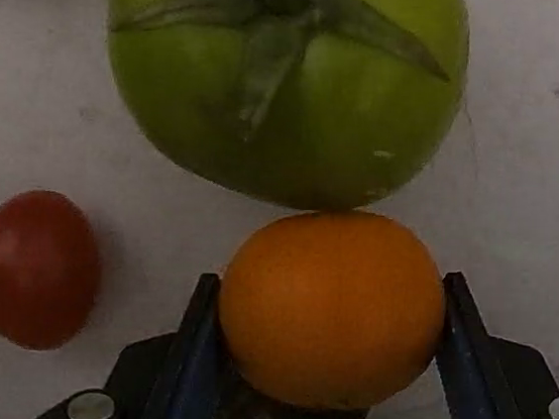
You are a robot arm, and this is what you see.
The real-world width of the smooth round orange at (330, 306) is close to 3.8 cm.
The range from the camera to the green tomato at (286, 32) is 8.8 cm.
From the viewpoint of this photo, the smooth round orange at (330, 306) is 9.5 cm away.
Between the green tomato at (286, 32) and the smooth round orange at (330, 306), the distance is 4.2 cm.
